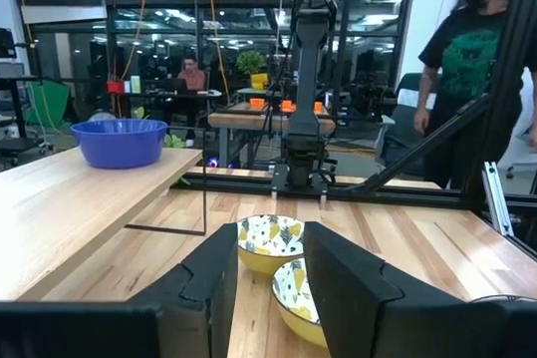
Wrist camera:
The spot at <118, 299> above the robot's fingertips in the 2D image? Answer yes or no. No.
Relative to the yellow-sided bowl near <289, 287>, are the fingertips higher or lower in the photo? Higher.
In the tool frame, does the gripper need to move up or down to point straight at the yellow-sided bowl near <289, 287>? down
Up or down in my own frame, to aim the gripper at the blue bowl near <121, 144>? down
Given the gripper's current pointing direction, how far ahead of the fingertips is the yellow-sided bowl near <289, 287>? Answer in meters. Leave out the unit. 0.212
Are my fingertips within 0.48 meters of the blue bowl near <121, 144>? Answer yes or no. Yes.
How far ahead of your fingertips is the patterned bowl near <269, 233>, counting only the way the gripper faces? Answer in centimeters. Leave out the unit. 34.3
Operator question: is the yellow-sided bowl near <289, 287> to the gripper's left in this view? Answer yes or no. No.
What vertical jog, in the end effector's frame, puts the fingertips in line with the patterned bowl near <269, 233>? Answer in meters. 0.188 down
